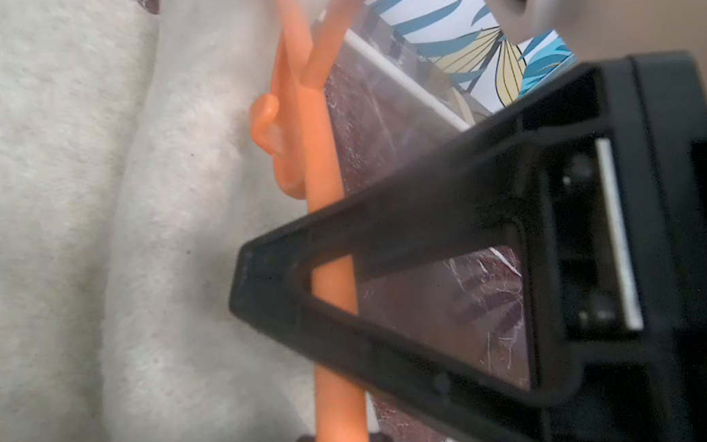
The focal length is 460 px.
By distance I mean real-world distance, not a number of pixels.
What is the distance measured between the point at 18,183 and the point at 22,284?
0.115 ft

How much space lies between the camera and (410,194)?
0.296 ft

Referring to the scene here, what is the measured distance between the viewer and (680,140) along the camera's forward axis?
0.069 m

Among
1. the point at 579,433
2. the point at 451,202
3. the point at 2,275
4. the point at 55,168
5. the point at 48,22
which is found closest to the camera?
the point at 579,433

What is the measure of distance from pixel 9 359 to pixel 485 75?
732mm

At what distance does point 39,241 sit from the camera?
14.8 cm

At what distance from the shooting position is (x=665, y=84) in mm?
73

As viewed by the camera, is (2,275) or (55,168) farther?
(55,168)

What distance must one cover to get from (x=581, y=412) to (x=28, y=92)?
201 millimetres

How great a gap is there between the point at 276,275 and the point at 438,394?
0.041m

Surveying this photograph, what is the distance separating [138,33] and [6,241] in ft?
0.430

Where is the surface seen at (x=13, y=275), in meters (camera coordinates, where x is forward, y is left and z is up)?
(0.139, 0.105, -0.015)

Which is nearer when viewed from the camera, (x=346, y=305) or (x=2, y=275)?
(x=346, y=305)

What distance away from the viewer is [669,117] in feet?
0.231

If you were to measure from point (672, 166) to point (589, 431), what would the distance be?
0.037 m

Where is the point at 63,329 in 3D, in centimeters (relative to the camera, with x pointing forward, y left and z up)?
(14.2, 9.0, -3.1)

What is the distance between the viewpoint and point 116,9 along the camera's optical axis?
8.95 inches

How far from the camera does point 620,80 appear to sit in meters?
0.075

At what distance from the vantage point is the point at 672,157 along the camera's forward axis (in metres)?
0.068

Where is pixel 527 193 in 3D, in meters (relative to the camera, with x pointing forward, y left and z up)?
(0.087, -0.032, 0.005)

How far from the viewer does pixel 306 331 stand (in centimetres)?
9.0

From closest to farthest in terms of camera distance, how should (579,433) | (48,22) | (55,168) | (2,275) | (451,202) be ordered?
(579,433), (451,202), (2,275), (55,168), (48,22)

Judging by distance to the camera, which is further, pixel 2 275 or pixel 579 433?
pixel 2 275
